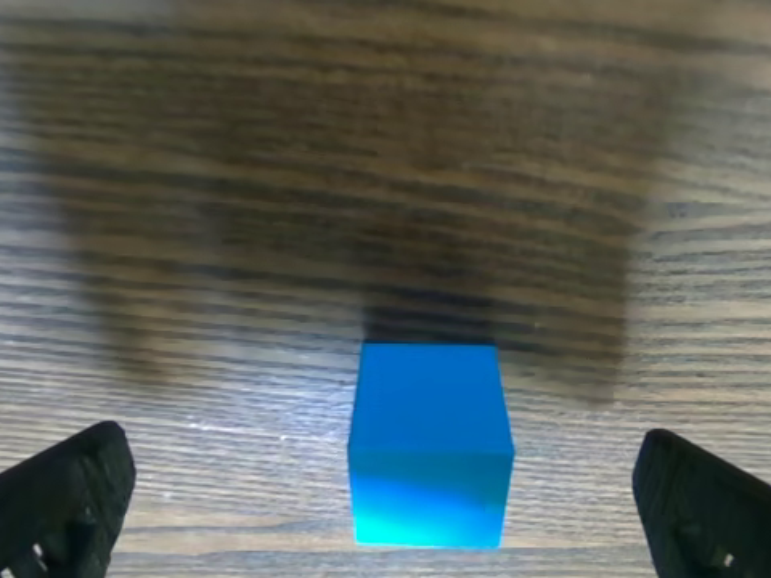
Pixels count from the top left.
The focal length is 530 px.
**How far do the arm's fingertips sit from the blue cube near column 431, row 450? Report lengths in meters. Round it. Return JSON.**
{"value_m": 0.02}

